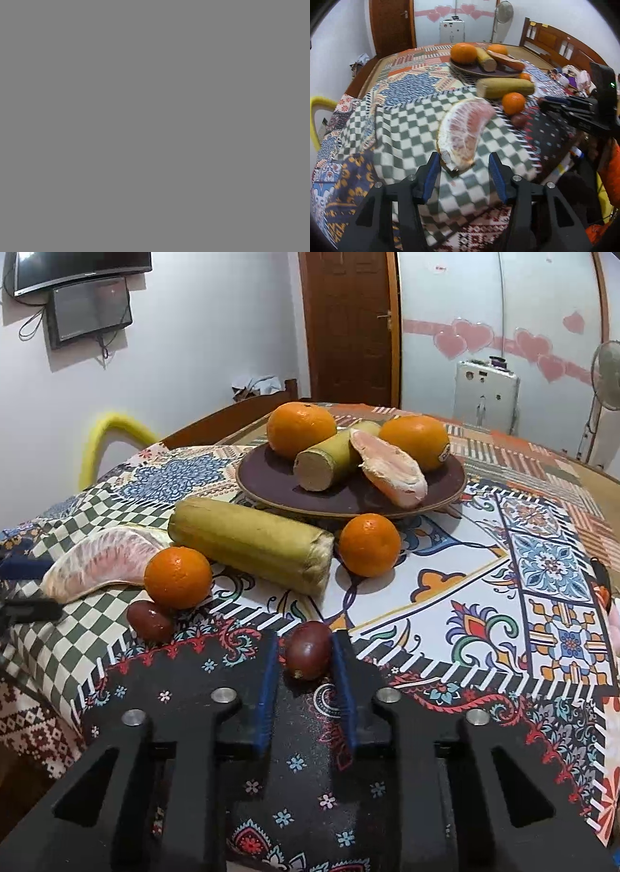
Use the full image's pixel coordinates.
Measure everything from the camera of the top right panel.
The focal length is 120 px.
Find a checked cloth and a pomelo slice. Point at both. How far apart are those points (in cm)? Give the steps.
Checked cloth: at (407, 136), depth ≈ 15.1 cm
Pomelo slice: at (465, 132), depth ≈ 13.6 cm
Gap across the image ≈ 8.1 cm
Depth gap = 15.1 - 13.6 = 1.5 cm
Total distance = √(gap across the image² + depth gap²) = √(8.1² + 1.5²) = 8.2 cm
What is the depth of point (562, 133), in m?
0.16
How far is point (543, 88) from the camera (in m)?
0.25
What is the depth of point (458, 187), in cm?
11.1
